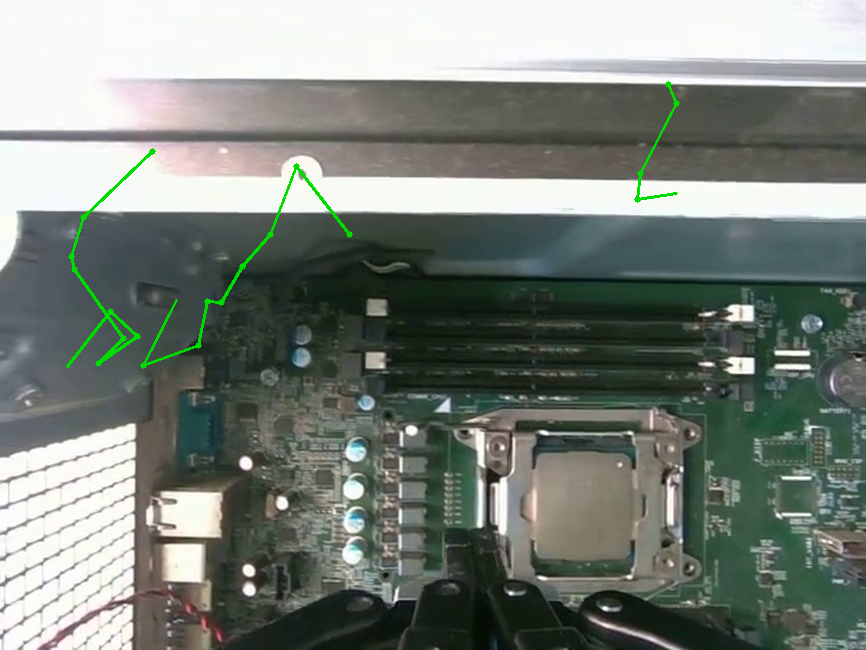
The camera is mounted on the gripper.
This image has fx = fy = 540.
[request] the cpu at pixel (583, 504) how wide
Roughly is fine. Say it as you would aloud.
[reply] Four centimetres
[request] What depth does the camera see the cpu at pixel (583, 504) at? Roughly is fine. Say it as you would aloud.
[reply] Twenty-one centimetres
